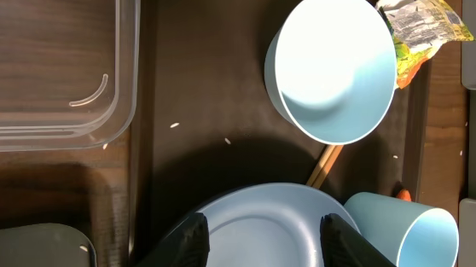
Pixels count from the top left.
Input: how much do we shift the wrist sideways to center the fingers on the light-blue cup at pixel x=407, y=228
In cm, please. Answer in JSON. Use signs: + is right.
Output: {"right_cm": 11.2}
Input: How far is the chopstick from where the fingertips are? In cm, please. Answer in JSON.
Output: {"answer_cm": 19.1}
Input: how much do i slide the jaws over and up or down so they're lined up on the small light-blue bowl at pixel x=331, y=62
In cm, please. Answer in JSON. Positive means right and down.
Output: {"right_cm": 6.2, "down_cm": -1.4}
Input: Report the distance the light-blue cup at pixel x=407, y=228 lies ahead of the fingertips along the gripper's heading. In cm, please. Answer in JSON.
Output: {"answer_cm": 9.1}
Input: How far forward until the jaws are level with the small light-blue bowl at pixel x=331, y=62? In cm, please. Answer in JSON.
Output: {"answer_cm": 19.3}
